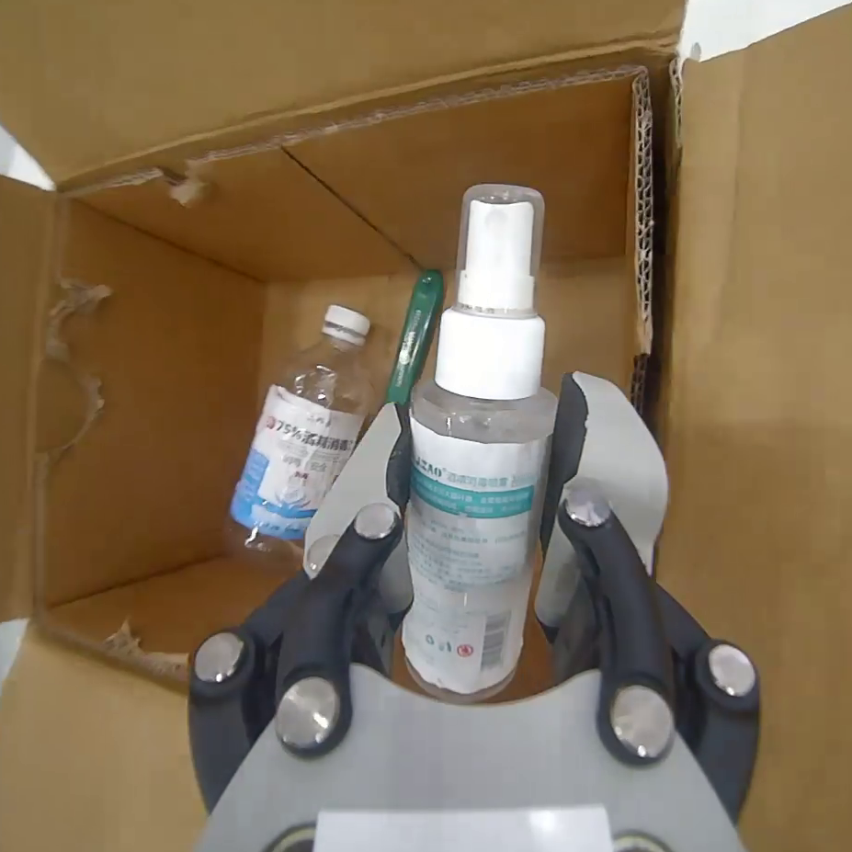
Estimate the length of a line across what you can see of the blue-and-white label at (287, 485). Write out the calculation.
Actual size ~ 8.7 cm
Endpoints: (271, 535), (316, 404)
Size in pixels = sqrt((316 - 271)**2 + (535 - 404)**2) = 139 px
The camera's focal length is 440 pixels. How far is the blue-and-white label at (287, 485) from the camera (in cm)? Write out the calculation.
Distance = focal length * actual size / size in pixels = 440 * 8.7 / 139 = 27.5 cm
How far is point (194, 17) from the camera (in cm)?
14.2
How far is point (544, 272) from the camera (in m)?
0.295
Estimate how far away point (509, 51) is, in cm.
13.7
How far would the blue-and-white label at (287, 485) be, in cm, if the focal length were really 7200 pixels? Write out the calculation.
Distance = focal length * actual size / size in pixels = 7200 * 8.7 / 139 = 450.6 cm
